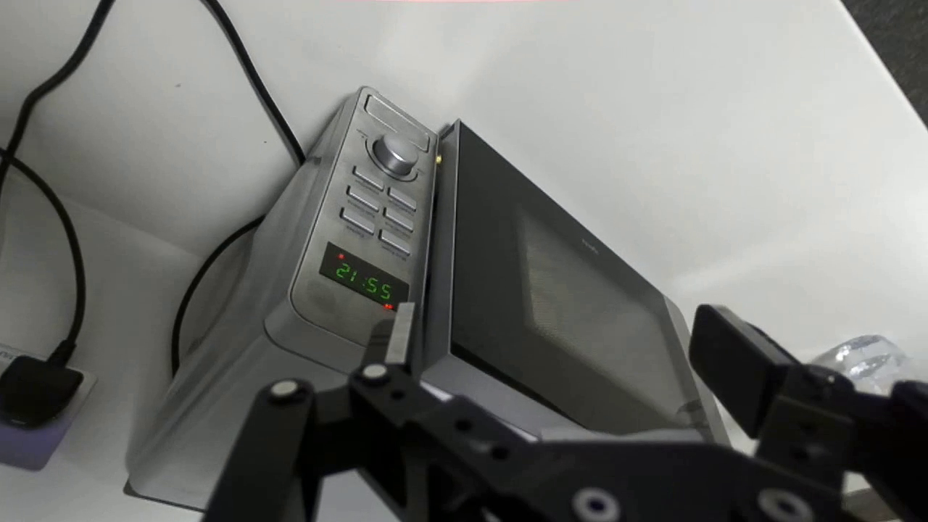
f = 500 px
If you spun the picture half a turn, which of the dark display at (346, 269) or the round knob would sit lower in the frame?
the round knob

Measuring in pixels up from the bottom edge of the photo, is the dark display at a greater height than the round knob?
no

